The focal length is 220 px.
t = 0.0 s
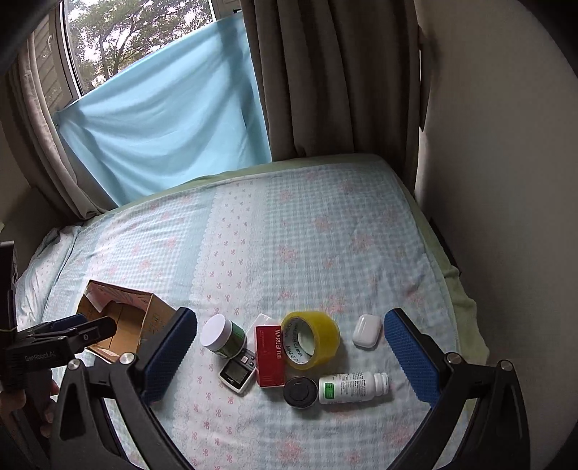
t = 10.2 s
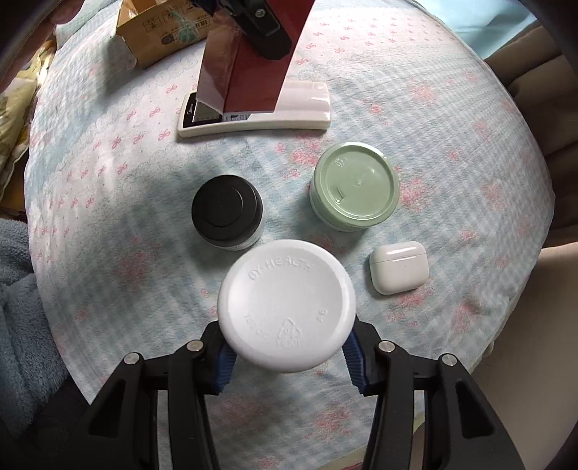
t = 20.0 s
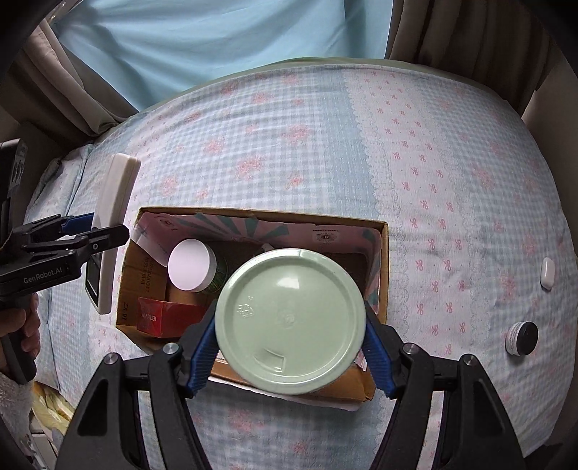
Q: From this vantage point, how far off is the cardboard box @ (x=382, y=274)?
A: 18.2 cm
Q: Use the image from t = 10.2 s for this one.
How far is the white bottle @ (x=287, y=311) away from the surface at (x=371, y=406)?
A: 23.0 cm
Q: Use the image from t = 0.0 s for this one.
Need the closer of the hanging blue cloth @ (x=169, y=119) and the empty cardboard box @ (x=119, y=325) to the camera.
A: The empty cardboard box
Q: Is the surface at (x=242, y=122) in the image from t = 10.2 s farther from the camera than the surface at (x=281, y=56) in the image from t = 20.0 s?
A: No
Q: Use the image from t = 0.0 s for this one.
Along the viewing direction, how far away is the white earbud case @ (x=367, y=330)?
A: 34.6 cm
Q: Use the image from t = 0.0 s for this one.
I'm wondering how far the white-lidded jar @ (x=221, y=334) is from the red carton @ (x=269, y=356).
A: 8.7 cm
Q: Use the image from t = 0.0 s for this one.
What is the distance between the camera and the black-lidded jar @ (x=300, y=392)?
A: 28.4 cm
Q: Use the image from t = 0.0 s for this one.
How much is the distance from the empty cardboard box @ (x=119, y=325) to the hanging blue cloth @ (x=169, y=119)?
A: 88.0 cm
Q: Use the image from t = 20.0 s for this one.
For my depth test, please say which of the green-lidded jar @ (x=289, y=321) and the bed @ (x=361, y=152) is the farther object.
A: The bed
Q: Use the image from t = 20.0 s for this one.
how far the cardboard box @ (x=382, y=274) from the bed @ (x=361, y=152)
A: 23.9 cm
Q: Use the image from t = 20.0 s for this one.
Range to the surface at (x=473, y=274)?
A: 24.4 cm
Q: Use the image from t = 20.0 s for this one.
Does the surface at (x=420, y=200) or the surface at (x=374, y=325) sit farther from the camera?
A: The surface at (x=420, y=200)
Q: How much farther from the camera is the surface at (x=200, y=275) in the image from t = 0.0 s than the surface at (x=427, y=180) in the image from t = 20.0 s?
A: 21.1 cm
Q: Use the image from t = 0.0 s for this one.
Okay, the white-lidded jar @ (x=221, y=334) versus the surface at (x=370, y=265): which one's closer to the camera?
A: The white-lidded jar @ (x=221, y=334)
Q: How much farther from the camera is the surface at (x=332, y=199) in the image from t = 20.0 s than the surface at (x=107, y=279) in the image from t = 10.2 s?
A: 11.5 cm
